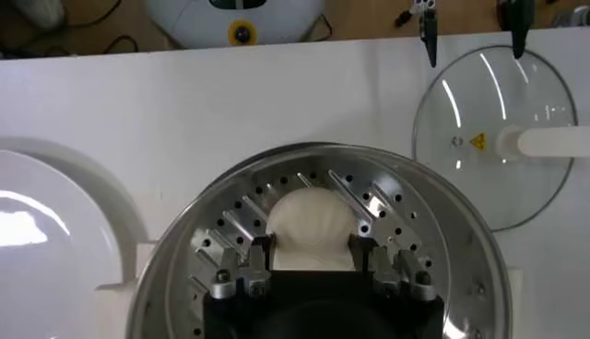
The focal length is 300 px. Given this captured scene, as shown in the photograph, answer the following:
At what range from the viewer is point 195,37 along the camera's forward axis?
2.873 feet

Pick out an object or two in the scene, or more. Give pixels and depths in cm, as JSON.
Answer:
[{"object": "plate", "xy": [37, 212], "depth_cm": 37.5}, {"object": "basket floor", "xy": [419, 241], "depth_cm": 30.5}]

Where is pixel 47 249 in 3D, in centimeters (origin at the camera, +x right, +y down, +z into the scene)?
(-32.1, 10.0, 38.3)

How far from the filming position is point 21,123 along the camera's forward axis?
14.59 inches

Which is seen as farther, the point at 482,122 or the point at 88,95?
the point at 482,122

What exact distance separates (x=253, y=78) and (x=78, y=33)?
102.4 centimetres

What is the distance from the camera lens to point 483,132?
0.47 m

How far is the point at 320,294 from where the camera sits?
149 mm

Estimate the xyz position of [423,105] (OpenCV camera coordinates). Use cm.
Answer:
(18.9, -9.9, 45.4)

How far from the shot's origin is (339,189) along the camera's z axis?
29.0 cm

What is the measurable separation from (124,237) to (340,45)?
39.6 cm

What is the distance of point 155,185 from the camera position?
40.2 centimetres

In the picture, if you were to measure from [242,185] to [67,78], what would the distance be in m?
0.29

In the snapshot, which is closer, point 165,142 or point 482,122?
point 165,142

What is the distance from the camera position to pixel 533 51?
18.83 inches

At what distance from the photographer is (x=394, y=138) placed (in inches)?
17.75

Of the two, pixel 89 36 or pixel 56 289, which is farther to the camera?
pixel 89 36

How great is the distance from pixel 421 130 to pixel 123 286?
42.1 centimetres
